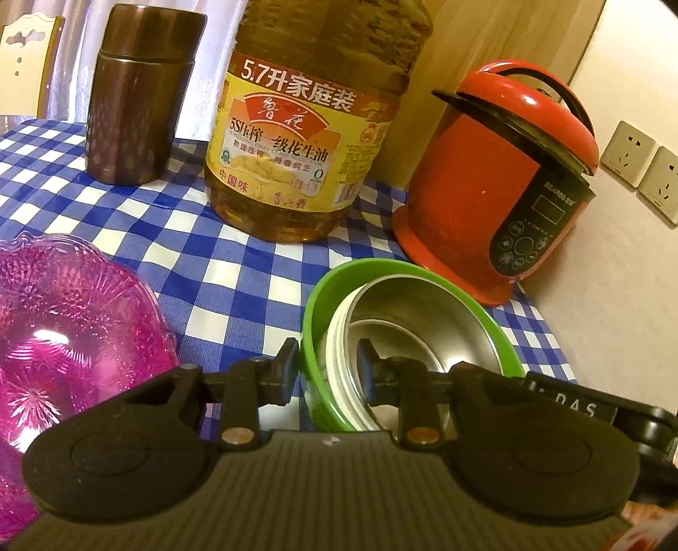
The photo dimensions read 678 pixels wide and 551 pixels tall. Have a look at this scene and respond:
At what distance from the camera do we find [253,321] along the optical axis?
0.739 ft

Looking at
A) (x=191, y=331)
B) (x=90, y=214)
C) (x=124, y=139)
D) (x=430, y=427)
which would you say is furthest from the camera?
(x=124, y=139)

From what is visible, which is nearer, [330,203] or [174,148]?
[330,203]

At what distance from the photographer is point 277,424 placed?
0.563ft

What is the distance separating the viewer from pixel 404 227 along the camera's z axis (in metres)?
0.393

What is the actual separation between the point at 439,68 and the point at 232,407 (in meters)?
0.469

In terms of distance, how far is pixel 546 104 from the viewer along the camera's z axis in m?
0.228

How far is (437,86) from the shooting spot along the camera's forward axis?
15.22 inches

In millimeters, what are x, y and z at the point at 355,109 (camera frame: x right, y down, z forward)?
(19, -123, 223)

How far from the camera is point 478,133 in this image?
27.0 cm

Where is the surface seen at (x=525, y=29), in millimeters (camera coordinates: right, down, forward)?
(301, -371, 312)

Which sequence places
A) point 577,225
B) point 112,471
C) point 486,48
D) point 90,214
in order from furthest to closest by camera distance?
point 577,225 → point 486,48 → point 90,214 → point 112,471

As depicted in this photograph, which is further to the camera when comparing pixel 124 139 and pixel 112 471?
pixel 124 139

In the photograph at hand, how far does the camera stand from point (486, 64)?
0.285m

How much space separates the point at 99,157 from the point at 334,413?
337 mm

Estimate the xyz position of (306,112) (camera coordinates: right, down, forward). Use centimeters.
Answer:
(-1.9, -11.7, 21.7)

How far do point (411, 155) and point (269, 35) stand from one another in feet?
1.067

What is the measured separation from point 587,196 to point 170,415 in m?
0.384

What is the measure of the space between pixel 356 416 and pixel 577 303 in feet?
1.409

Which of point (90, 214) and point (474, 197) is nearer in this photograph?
point (90, 214)

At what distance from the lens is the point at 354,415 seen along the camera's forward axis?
110mm

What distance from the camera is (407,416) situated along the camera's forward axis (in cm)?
7.0

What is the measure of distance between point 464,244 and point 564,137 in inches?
6.36
